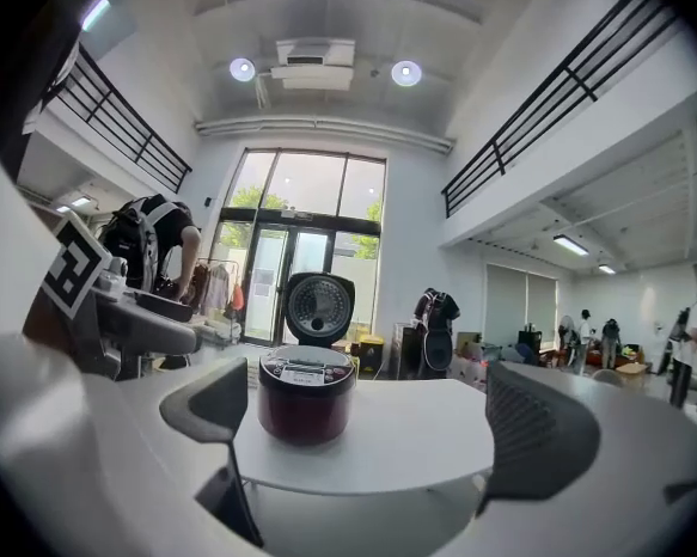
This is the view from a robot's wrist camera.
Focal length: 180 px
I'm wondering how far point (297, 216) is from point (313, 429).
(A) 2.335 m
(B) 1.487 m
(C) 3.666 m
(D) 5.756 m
C
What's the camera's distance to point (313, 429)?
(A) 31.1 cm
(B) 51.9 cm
A
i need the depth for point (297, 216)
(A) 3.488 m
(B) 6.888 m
A
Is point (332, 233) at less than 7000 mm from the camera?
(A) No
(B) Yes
B
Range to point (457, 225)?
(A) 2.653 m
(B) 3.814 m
A
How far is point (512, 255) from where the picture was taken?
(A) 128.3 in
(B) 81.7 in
A
